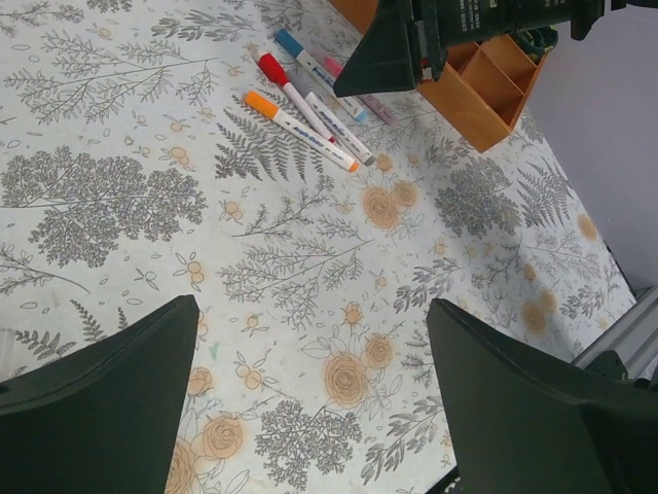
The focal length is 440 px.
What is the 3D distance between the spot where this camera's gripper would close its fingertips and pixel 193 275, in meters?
0.20

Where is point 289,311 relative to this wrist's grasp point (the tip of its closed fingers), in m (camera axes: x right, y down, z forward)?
(-0.027, 0.030, 0.199)

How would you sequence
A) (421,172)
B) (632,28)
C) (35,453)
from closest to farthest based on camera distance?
(35,453) → (421,172) → (632,28)

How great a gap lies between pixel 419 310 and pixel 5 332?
1.047ft

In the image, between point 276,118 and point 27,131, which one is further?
point 276,118

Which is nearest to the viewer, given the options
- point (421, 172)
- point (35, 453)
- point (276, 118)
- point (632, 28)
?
point (35, 453)

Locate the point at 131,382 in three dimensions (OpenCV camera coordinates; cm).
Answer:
(-4.3, 2.9, 9.5)

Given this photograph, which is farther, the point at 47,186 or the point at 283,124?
the point at 283,124

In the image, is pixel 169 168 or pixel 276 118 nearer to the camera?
pixel 169 168

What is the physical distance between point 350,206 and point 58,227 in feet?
0.79

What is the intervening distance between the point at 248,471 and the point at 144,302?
0.13m

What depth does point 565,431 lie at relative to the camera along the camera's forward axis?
68 millimetres

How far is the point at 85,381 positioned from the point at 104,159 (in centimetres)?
28.1

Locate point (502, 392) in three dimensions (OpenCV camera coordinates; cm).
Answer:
(3.6, 3.0, 9.1)

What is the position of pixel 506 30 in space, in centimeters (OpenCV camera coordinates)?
(13.6, -16.6, 34.0)

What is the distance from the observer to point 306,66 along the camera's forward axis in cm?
45.4

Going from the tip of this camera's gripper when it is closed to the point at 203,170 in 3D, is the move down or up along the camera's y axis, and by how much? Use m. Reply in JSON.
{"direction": "up", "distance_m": 0.082}

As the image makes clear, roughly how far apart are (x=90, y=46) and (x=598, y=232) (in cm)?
66.5

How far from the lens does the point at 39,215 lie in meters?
0.28

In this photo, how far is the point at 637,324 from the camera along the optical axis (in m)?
0.60

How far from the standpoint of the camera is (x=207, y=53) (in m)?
0.40

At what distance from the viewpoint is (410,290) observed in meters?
0.42

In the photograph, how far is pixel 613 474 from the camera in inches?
2.32

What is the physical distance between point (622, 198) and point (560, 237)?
0.17 meters

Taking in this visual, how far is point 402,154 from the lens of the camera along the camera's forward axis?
48.4 centimetres

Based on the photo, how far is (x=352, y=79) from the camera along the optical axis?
399 millimetres

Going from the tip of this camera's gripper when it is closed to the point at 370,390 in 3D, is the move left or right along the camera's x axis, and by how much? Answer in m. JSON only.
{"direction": "right", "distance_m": 0.038}
